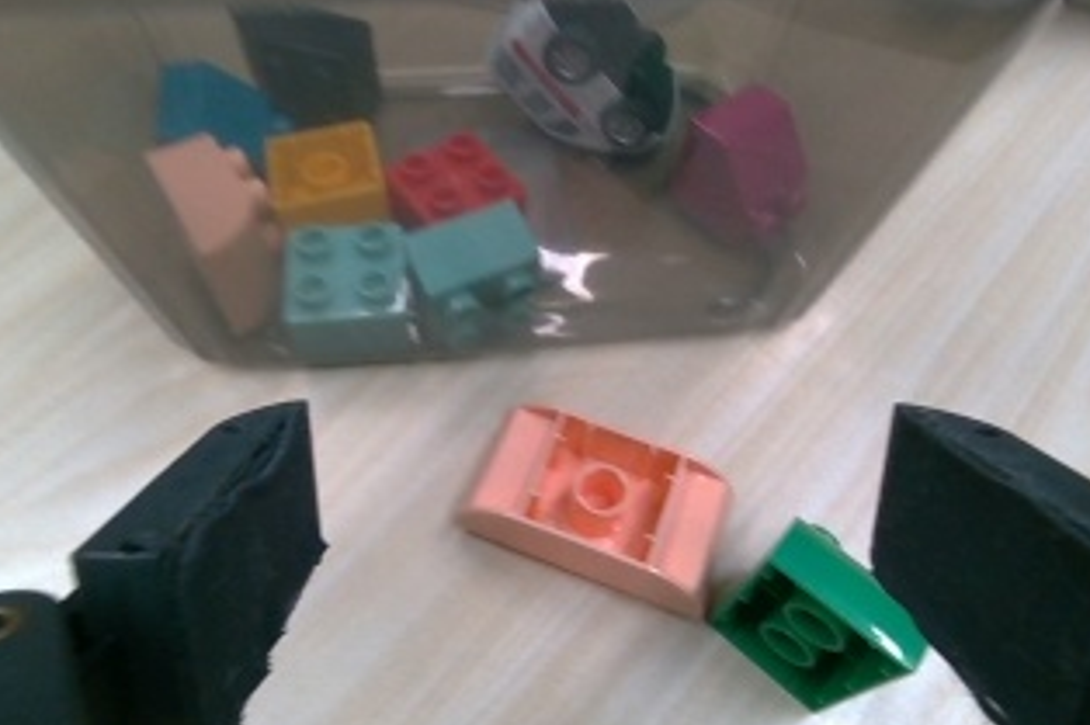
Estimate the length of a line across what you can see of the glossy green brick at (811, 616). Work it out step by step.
Real size ~ 3.1 cm
Edges: (759, 569), (881, 681)
Size in the image = sqrt((881 - 759)**2 + (681 - 569)**2) = 166 px
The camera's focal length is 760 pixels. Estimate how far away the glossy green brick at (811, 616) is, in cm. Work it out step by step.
Depth = focal length * real size / size in the image = 760 * 3.1 / 166 = 14.2 cm
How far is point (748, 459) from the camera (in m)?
0.209
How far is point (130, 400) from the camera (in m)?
0.211
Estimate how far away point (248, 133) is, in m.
0.137
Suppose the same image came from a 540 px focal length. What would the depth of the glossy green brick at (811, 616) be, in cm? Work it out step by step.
Depth = focal length * real size / size in the image = 540 * 3.1 / 166 = 10.1 cm
